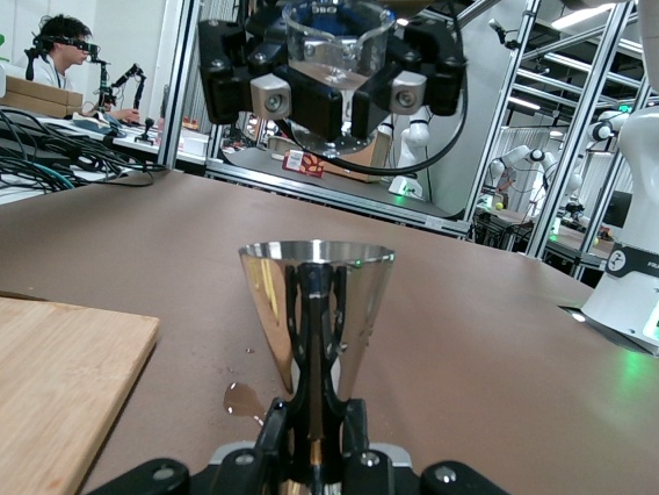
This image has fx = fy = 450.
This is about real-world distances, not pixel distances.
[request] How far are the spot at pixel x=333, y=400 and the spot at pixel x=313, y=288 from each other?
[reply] roughly 3.5 cm
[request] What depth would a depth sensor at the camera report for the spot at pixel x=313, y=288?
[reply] Maybe 11.5 cm.
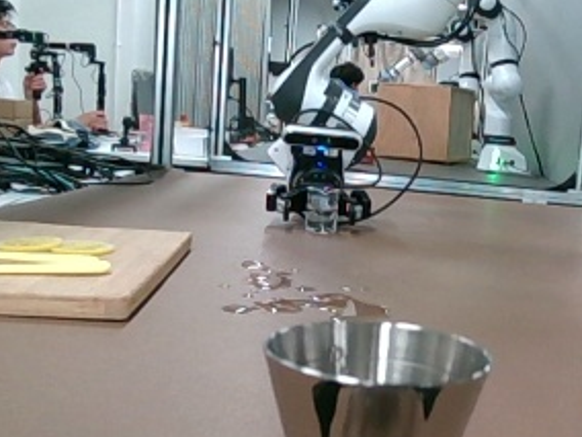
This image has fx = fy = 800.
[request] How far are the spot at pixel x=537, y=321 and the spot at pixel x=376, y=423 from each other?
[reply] roughly 58.0 cm
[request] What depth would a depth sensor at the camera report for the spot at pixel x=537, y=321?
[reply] Maybe 68.6 cm.
